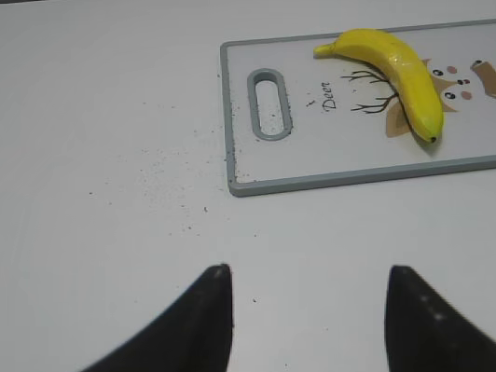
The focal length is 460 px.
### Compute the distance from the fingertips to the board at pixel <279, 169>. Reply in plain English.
Estimated at 31.5 centimeters.

